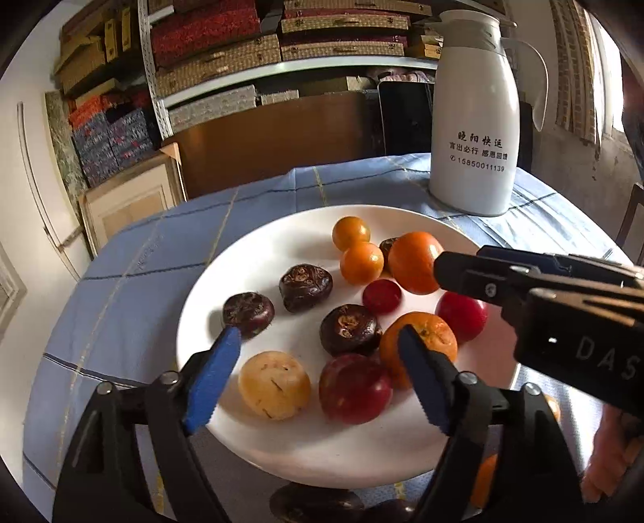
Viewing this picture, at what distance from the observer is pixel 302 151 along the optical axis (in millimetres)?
960

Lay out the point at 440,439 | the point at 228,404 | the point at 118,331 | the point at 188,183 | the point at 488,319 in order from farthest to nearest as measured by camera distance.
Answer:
the point at 188,183 → the point at 118,331 → the point at 488,319 → the point at 228,404 → the point at 440,439

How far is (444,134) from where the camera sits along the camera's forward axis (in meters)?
0.268

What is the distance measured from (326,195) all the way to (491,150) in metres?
0.254

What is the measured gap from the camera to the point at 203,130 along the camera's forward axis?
84.1cm

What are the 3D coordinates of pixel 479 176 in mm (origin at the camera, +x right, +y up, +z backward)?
(212, 115, -259)

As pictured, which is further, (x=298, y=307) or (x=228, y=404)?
(x=298, y=307)

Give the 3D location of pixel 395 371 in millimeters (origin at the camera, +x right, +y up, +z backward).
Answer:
(41, -58, -120)

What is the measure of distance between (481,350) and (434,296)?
2.59 inches

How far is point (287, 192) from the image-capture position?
1.325 ft

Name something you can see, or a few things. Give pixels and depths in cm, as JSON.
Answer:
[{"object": "orange", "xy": [415, 262], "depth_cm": 15.3}, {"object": "white plate", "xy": [282, 254], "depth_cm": 25.3}, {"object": "dark red plum", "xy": [354, 388], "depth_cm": 10.6}, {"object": "tall white jug", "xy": [475, 133], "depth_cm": 23.0}]

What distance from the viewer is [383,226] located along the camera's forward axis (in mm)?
255

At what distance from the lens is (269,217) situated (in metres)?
0.347

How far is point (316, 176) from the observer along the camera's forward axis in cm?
44.5

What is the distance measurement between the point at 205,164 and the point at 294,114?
0.429m

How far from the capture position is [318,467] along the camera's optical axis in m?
0.091

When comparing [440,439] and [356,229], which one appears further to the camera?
[356,229]

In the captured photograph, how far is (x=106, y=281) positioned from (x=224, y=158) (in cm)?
79.1
